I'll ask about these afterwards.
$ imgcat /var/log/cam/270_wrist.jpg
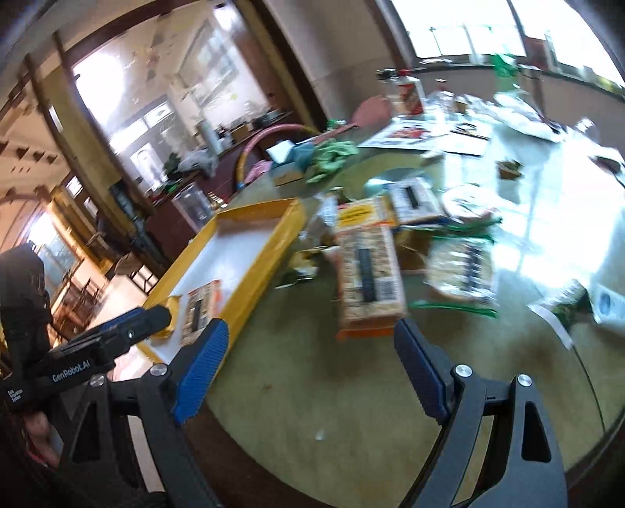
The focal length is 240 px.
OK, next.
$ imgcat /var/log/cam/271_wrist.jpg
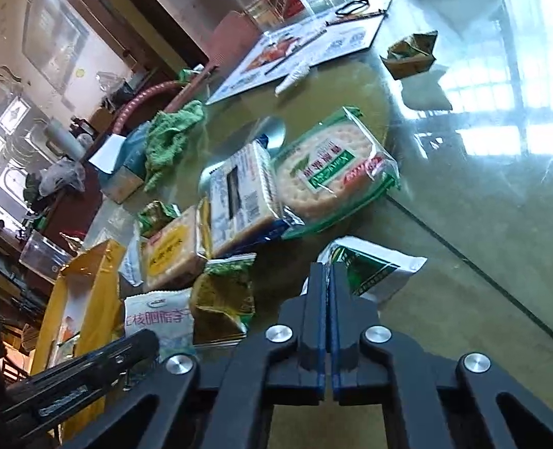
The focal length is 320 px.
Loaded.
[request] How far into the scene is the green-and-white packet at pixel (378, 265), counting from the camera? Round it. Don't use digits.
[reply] Thirteen centimetres.
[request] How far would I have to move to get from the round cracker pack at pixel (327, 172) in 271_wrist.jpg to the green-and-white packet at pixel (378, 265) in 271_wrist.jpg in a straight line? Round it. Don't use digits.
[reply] Eight centimetres.
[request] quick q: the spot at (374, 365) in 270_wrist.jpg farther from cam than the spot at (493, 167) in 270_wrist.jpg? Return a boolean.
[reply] False
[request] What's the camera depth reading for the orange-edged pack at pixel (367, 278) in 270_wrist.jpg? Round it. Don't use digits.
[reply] Twenty-two centimetres.
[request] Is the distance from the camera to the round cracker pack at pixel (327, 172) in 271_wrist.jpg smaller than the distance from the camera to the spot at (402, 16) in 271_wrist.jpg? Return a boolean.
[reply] True
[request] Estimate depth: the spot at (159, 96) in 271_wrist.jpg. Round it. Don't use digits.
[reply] One hundred fifty centimetres.
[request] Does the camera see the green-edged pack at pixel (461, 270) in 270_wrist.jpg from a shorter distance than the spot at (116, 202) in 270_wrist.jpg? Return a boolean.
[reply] True
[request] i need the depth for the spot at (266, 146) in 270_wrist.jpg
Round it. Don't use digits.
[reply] One hundred fifty centimetres.
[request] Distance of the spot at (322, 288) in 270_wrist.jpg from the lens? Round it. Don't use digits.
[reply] Thirty-two centimetres.
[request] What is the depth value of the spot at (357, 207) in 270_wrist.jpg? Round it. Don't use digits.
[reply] Thirty-three centimetres.
